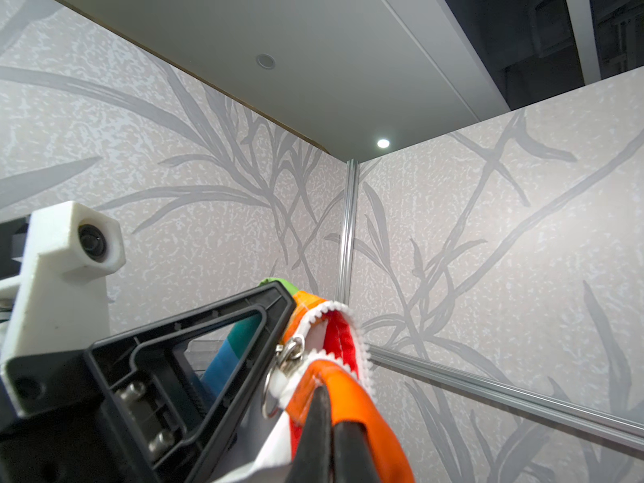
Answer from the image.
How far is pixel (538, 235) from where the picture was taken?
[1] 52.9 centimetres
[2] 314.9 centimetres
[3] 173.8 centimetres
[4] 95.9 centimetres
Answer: 1
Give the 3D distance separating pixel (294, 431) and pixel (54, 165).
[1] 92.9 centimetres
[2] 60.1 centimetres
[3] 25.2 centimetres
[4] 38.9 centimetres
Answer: 2
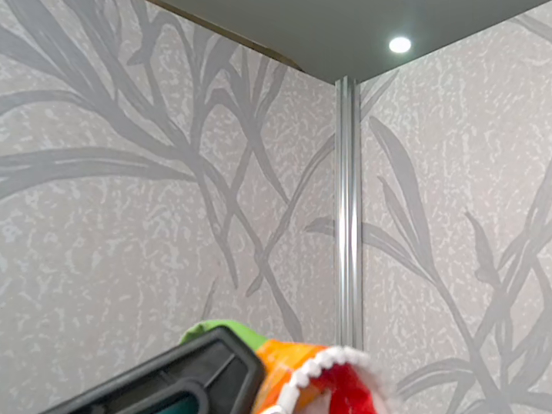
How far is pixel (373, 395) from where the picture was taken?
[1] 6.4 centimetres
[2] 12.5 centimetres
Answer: 2
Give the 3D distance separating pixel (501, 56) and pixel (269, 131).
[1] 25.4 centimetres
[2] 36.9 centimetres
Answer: 2
